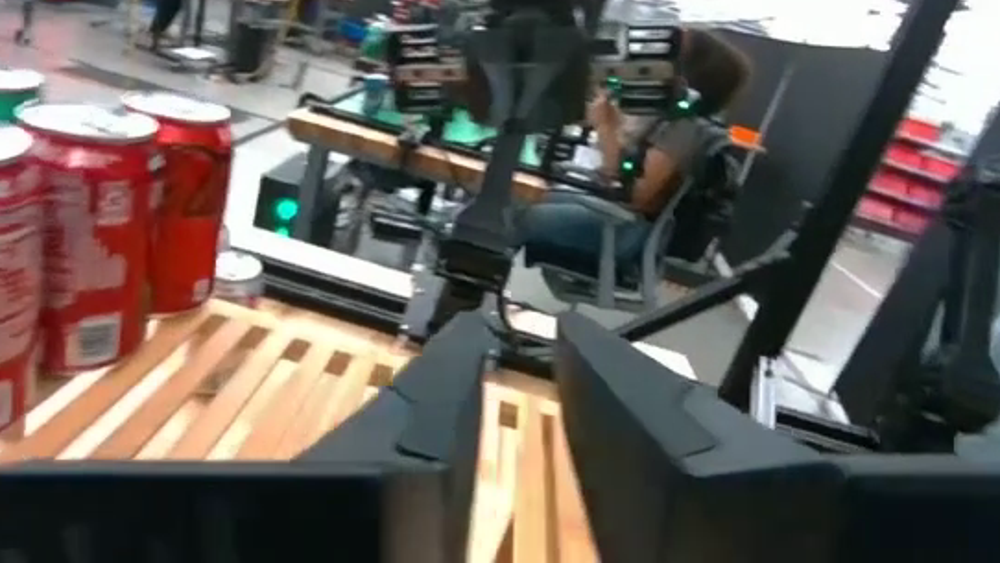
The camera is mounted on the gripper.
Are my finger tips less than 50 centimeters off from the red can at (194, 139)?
Yes
